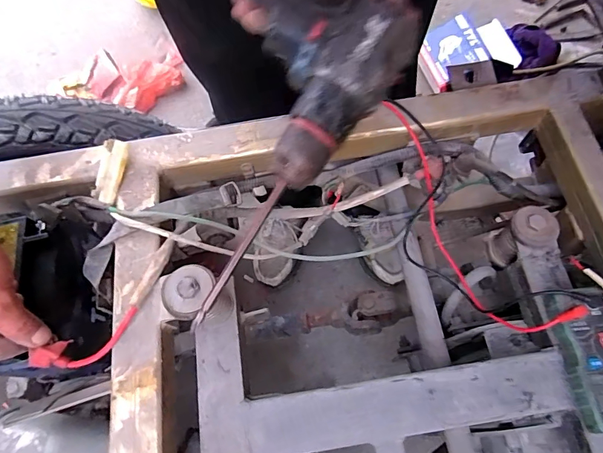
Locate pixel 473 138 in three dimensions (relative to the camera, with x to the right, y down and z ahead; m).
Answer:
(0.187, -0.095, 0.437)

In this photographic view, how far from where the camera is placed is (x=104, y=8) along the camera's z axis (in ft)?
3.903

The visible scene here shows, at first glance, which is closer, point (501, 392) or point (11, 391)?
point (501, 392)

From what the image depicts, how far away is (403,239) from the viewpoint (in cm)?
46.5

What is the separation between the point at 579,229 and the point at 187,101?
0.963 metres

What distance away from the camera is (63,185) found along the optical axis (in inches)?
16.32

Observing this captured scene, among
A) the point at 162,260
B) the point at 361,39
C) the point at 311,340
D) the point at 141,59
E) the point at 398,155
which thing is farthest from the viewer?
the point at 141,59

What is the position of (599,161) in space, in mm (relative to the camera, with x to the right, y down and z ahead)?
(273, -59, 360)

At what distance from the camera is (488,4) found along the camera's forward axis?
3.641ft

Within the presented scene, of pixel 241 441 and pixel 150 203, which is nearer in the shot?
pixel 241 441

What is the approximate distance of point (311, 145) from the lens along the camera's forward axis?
0.292 metres

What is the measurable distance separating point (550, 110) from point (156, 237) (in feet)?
1.304

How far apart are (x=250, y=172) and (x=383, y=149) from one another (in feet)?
0.469

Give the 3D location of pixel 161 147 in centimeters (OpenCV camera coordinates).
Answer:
(-13.7, -7.7, 41.3)

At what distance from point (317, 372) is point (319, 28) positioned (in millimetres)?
615

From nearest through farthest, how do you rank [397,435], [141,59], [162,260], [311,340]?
[397,435], [162,260], [311,340], [141,59]

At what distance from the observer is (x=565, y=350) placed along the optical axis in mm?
323

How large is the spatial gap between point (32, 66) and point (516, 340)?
4.175 ft

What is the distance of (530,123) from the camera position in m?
0.415

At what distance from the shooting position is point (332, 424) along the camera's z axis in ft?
1.093

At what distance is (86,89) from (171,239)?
34.95 inches

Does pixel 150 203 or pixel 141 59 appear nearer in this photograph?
pixel 150 203

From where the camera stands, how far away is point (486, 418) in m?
0.321
